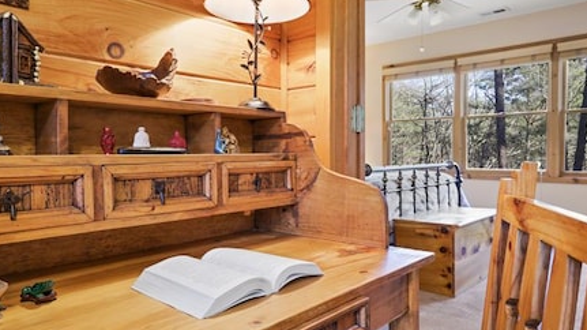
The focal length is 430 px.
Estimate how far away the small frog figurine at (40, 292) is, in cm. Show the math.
Edges: (19, 296), (55, 289)
Physical size: about 6.8 cm
Size in pixels = sqrt((55 - 19)^2 + (296 - 289)^2) = 37 px
Distance from the camera = focal length * physical size / size in pixels = 430 * 6.8 / 37 = 79.0 cm
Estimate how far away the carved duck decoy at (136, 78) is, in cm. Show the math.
Edges: (95, 80), (177, 60)
Physical size: about 21.4 cm
Size in pixels = sqrt((177 - 95)^2 + (80 - 60)^2) = 84 px
Distance from the camera = focal length * physical size / size in pixels = 430 * 21.4 / 84 = 109.5 cm
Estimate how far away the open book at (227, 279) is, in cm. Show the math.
Edges: (145, 296), (315, 263)
Physical size: about 34.0 cm
Size in pixels = sqrt((315 - 145)^2 + (296 - 263)^2) = 173 px
Distance from the camera = focal length * physical size / size in pixels = 430 * 34.0 / 173 = 84.5 cm
